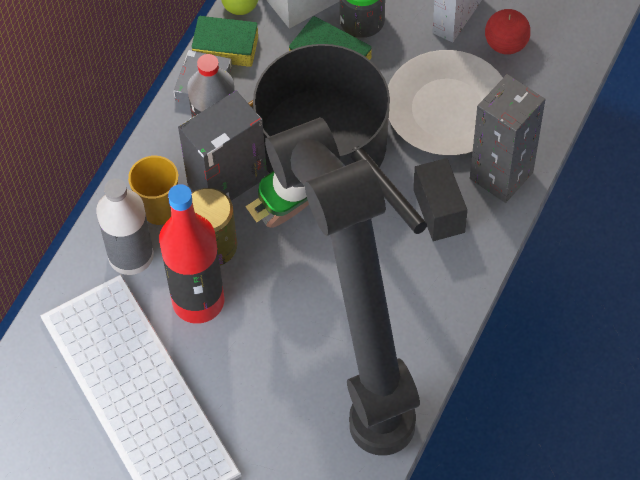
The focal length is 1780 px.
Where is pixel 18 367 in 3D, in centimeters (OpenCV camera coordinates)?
(-42.7, 18.1, 252.6)

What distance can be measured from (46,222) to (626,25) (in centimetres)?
120.0

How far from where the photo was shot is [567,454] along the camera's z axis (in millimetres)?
3215

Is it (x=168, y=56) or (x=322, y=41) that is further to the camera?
(x=168, y=56)

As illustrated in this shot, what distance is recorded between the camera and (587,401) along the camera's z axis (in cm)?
326.5

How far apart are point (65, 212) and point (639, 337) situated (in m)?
1.12

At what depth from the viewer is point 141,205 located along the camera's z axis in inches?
98.02

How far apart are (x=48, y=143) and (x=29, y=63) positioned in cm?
24.3

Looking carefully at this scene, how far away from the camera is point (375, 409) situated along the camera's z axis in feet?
7.67

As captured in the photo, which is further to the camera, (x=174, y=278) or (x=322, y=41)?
(x=322, y=41)

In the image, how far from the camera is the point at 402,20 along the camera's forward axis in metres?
2.81

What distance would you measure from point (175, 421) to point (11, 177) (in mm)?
852

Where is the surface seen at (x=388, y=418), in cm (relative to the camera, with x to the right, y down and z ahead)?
(9.1, 23.7, 236.5)

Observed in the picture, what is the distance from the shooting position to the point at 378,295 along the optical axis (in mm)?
2226

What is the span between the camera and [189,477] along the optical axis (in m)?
2.42

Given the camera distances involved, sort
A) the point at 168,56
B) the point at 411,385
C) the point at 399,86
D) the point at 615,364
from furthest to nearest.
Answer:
the point at 168,56
the point at 615,364
the point at 399,86
the point at 411,385

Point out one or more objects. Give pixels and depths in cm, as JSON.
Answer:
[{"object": "pot", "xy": [341, 103], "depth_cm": 272.7}, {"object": "keyboard", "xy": [136, 387], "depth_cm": 249.2}]

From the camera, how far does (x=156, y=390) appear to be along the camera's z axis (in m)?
2.49
